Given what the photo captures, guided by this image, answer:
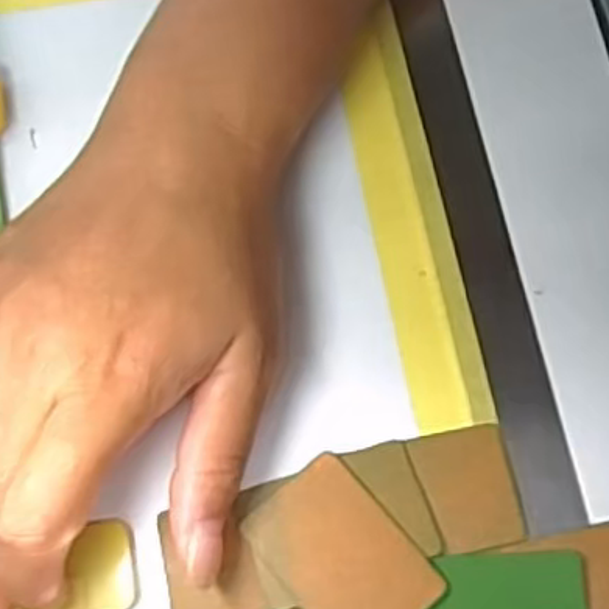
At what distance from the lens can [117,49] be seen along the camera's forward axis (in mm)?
337

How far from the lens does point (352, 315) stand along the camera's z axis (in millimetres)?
308

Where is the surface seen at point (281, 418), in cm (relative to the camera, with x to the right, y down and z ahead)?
(-0.7, 3.5, 29.7)

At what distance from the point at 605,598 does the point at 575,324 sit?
81 mm

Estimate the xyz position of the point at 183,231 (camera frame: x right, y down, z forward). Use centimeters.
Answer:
(-3.4, -2.0, 26.8)

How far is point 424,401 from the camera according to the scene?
29.8 centimetres

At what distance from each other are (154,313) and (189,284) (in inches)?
0.52

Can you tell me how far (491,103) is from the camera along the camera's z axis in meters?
0.328

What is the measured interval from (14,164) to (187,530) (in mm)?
142

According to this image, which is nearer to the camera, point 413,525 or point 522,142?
point 413,525

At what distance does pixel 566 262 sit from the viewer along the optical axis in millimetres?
309

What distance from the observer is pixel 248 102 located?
0.925 ft

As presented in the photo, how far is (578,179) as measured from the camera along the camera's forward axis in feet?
1.031

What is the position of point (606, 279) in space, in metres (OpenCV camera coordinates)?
(0.094, -0.008, 0.305)

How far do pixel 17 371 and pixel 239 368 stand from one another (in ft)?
0.193

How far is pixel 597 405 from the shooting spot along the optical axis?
29.9cm

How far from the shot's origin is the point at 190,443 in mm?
266

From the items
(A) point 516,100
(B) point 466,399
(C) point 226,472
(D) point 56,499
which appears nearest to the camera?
(D) point 56,499

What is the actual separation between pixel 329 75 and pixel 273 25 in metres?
0.027

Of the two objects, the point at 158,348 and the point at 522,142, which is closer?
the point at 158,348

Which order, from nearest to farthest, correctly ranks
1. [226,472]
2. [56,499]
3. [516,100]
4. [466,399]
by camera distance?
[56,499] < [226,472] < [466,399] < [516,100]

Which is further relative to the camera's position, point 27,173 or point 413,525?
point 27,173

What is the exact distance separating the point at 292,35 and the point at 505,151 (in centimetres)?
8.2
